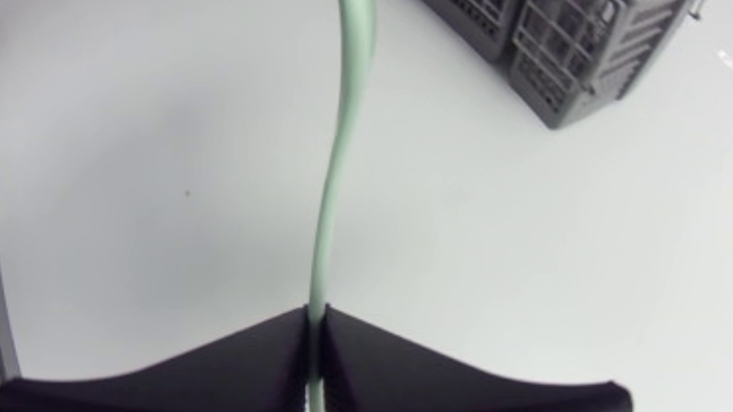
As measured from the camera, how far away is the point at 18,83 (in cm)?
29.0

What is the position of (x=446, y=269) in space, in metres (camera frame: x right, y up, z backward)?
(0.042, -0.033, -0.232)

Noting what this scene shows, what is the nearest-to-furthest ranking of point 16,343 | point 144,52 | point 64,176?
1. point 16,343
2. point 64,176
3. point 144,52

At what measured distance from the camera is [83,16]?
318mm

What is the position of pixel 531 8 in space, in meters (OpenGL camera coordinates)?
(0.091, 0.105, -0.215)

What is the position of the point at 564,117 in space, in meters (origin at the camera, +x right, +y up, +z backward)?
(0.120, 0.052, -0.247)

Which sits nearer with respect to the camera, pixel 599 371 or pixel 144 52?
pixel 599 371

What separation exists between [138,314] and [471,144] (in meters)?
0.216

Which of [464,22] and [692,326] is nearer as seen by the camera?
[692,326]

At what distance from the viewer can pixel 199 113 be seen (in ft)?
0.890

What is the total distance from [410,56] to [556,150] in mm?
114

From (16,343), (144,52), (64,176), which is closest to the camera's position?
(16,343)

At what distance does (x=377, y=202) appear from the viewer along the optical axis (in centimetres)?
24.7

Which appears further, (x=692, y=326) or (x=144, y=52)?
(x=144, y=52)

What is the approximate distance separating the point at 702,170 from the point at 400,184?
226 mm

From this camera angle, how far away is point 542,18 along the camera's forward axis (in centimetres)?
21.0

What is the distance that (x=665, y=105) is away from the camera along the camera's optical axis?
10.96 inches

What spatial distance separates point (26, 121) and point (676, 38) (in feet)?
1.810

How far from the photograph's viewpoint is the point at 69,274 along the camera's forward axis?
22.8 centimetres

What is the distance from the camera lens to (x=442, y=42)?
294 millimetres

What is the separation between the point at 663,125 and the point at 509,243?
0.162 meters

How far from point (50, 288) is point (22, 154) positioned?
4.58 inches

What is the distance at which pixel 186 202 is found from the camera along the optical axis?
24.7 cm
